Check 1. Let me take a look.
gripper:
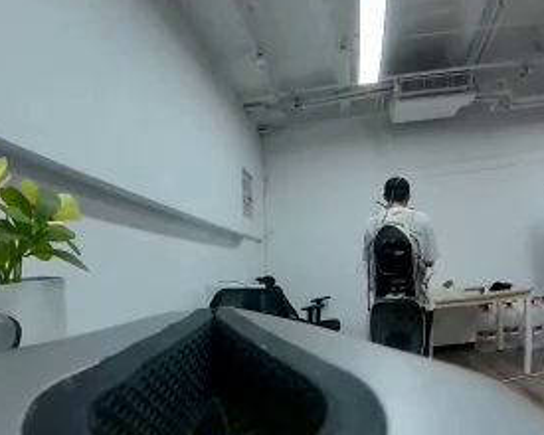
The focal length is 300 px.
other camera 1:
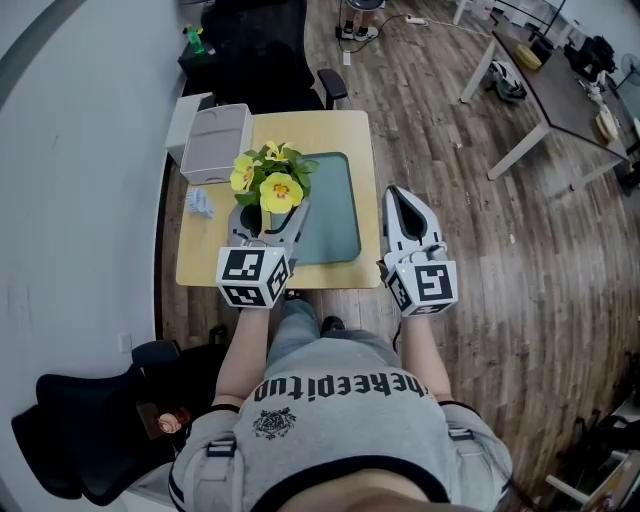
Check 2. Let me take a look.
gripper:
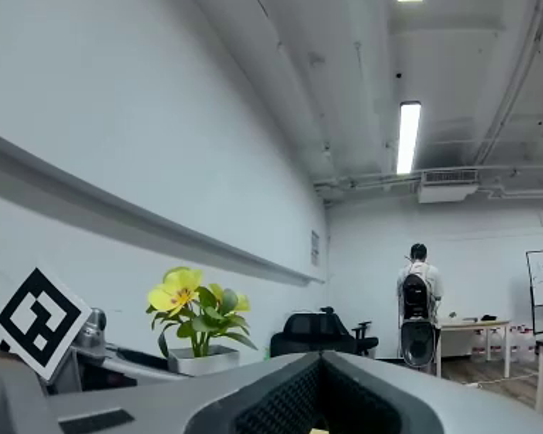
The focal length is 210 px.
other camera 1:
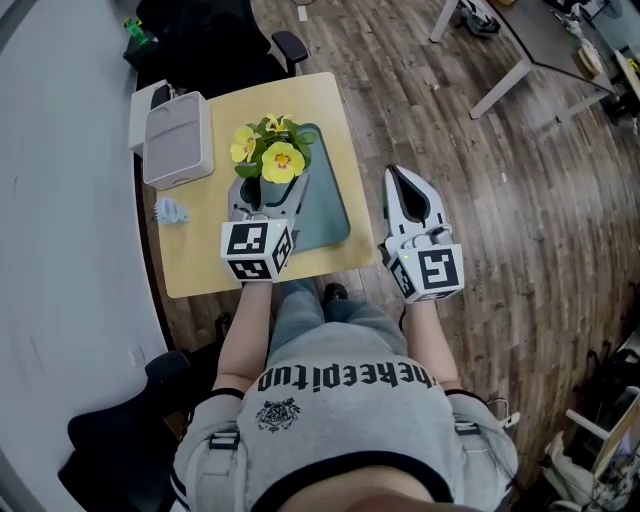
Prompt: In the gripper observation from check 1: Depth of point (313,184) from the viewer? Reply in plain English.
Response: Depth: 13.6 feet.

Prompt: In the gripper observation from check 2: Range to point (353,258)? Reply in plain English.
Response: The camera is 12.4 feet from point (353,258).

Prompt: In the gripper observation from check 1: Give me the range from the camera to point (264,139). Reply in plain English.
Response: Somewhere near 14.3 feet.

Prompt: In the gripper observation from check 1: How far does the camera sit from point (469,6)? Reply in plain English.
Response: Roughly 8.2 feet from the viewpoint.

